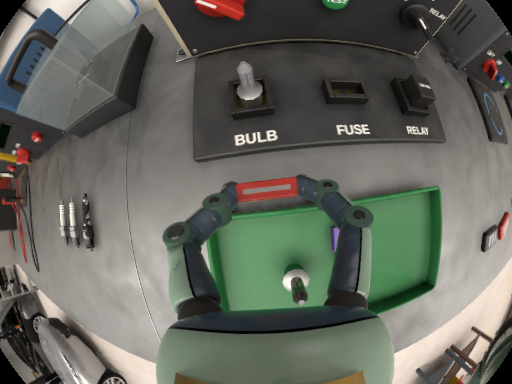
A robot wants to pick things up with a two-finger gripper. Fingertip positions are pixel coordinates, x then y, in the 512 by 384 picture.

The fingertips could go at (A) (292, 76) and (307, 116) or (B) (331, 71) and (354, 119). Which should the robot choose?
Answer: B

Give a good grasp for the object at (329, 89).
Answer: [[337, 75], [350, 114]]

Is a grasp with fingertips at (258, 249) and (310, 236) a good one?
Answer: No

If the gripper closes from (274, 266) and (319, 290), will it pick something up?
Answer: Yes

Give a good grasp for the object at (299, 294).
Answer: [[276, 286], [315, 275]]

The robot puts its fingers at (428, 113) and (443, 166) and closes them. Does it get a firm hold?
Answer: No

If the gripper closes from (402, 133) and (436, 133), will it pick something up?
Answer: No

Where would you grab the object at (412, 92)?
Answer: [[404, 75], [424, 124]]

